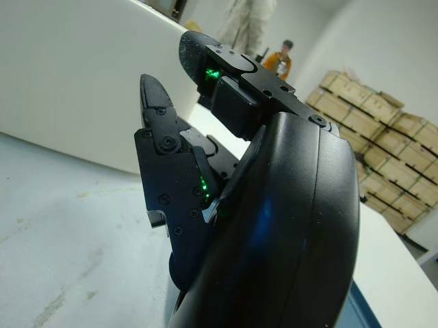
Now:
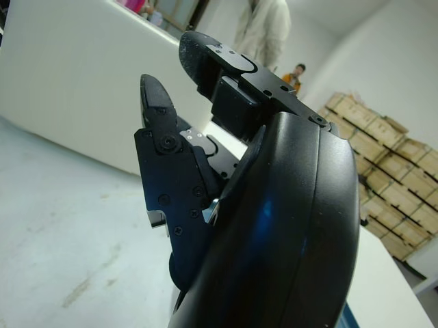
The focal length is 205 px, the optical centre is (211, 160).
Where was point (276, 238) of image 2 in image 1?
on the gripper
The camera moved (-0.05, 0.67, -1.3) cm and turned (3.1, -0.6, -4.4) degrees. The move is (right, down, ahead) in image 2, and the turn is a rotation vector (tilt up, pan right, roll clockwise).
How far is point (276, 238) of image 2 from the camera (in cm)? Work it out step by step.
Same point in image 1: it moves with the camera, so can't triangulate
Estimated depth ≈ 4.7 cm
